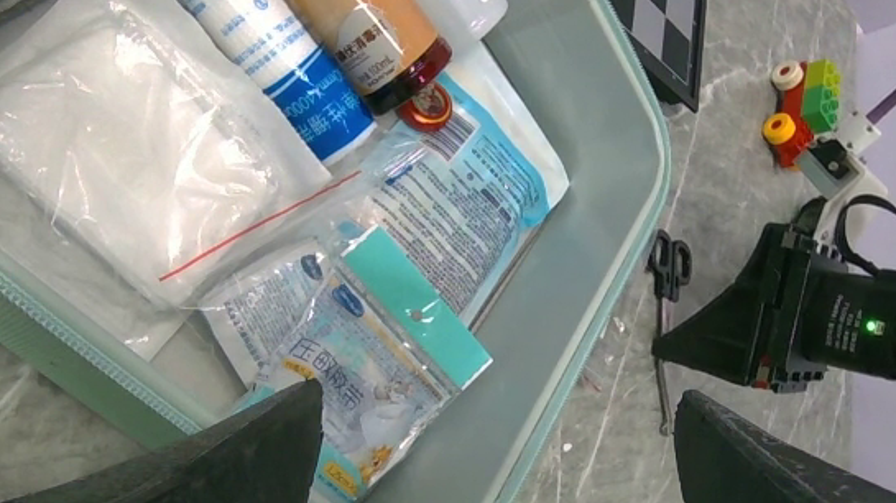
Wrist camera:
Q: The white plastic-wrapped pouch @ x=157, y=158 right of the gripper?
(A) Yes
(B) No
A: (B) No
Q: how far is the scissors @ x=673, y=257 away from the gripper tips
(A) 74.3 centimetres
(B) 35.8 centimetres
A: (B) 35.8 centimetres
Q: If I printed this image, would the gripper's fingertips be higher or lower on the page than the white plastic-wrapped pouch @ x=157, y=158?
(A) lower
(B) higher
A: (A) lower
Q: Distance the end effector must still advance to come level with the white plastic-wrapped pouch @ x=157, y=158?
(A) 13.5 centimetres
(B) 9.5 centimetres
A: (B) 9.5 centimetres
